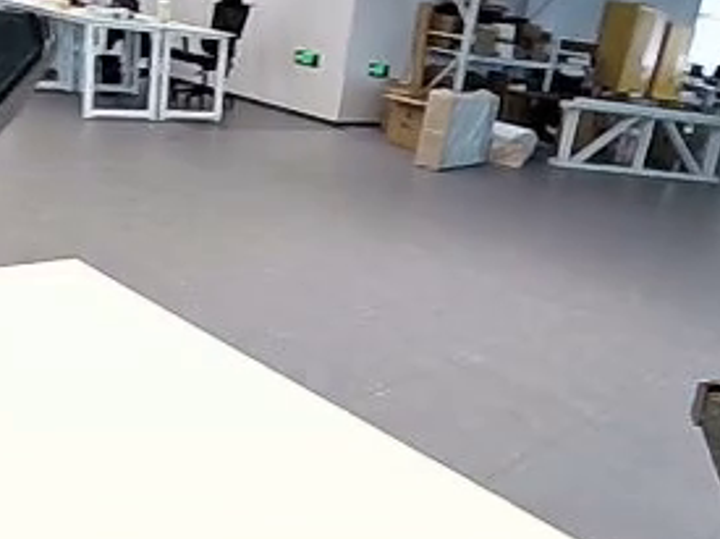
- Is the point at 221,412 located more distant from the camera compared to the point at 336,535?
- yes
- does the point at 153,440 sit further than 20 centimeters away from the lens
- yes
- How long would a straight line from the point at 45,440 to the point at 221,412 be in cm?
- roughly 12.2 centimeters
